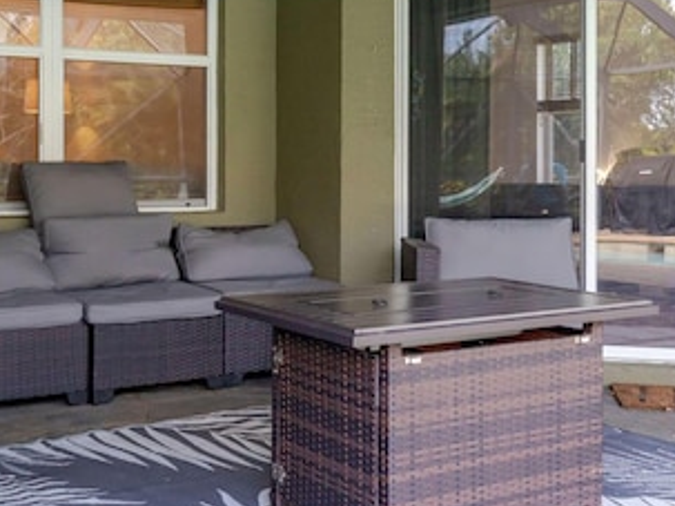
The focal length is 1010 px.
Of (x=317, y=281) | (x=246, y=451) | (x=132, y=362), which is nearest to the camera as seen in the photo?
(x=246, y=451)

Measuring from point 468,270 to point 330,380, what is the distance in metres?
2.29

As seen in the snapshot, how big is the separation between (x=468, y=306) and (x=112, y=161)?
3306 millimetres

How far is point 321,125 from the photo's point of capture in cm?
596

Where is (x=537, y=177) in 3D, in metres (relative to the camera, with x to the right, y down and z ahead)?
(1.09, -0.42, 5.66)

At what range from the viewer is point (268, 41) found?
6443mm

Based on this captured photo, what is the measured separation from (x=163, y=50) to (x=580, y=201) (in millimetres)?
2637

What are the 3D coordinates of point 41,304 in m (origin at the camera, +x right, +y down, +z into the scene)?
(-1.39, 0.24, 4.67)

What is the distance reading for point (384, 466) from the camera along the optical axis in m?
2.85

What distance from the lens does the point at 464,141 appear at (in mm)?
5748

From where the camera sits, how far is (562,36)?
5.60 meters

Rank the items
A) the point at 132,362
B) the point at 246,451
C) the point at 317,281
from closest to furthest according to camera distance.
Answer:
the point at 246,451 < the point at 132,362 < the point at 317,281

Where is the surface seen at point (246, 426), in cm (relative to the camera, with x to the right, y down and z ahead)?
(-41, 77, 447)

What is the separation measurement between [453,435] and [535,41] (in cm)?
324

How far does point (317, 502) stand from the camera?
3120mm

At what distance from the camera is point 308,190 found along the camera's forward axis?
20.1 ft

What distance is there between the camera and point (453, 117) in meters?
5.76

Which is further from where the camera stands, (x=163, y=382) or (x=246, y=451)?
(x=163, y=382)

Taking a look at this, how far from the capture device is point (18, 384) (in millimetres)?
4594

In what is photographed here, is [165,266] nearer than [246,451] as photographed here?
No

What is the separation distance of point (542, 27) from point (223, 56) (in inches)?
76.9

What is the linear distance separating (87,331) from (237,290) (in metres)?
0.88

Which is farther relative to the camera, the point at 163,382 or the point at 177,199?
the point at 177,199
